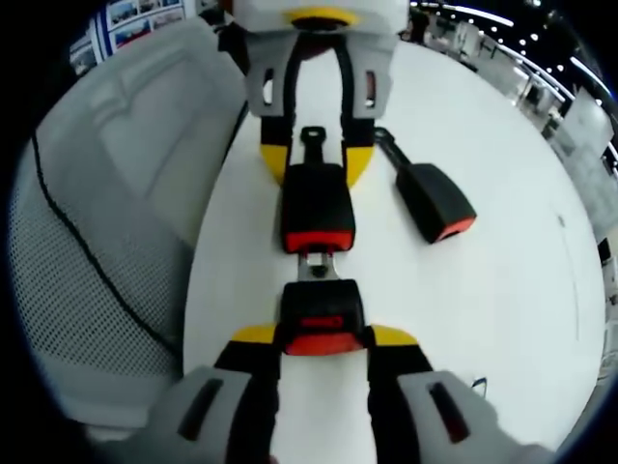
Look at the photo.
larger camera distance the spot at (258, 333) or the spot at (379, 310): The spot at (379, 310)
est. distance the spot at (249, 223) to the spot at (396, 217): 12.7 cm
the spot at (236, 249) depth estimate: 15.5 cm
